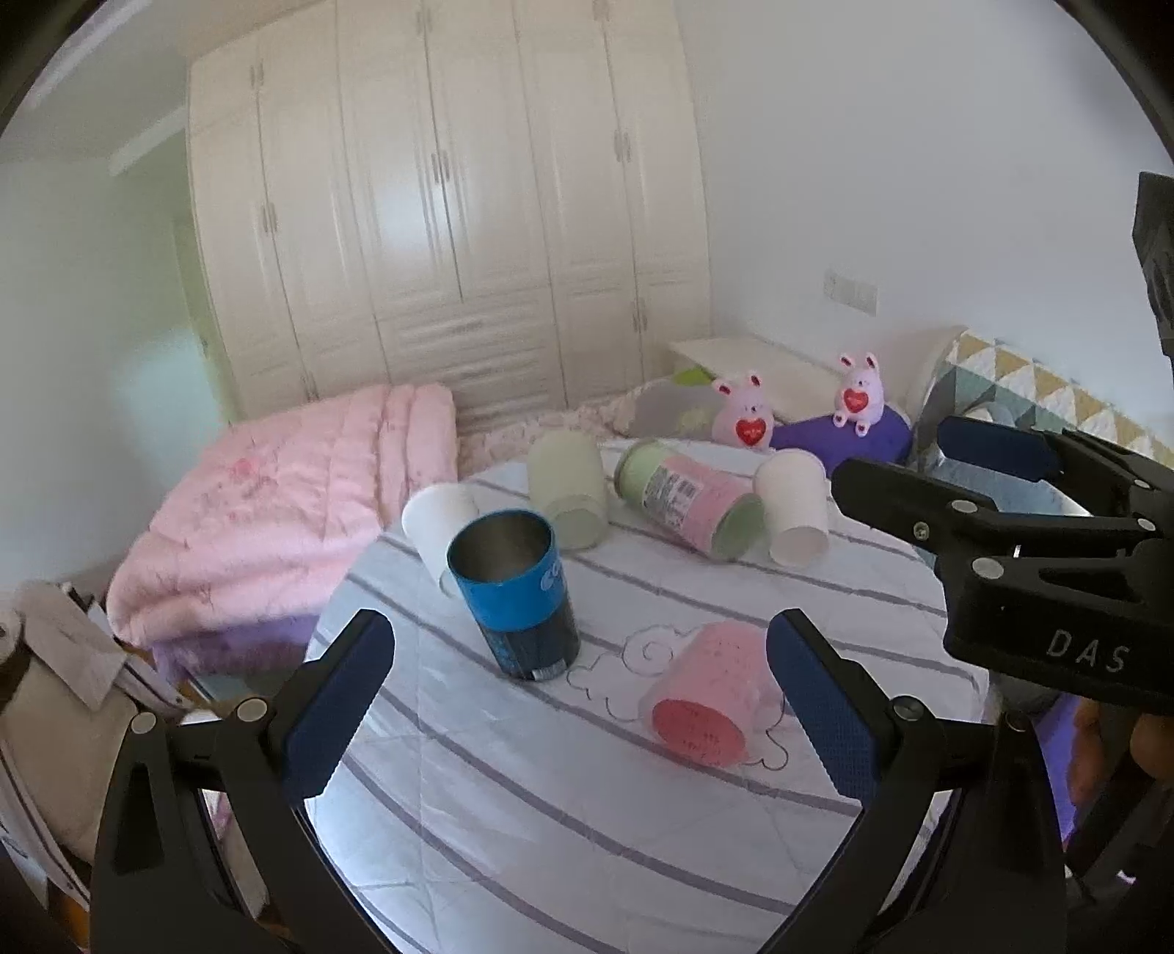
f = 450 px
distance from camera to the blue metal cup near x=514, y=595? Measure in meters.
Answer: 0.244 m
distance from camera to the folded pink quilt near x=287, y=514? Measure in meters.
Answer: 0.816 m
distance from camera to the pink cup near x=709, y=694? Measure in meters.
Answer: 0.210 m
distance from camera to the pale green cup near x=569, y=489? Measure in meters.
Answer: 0.392 m
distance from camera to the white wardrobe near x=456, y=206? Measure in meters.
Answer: 1.616 m
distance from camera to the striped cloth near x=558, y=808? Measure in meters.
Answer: 0.210 m
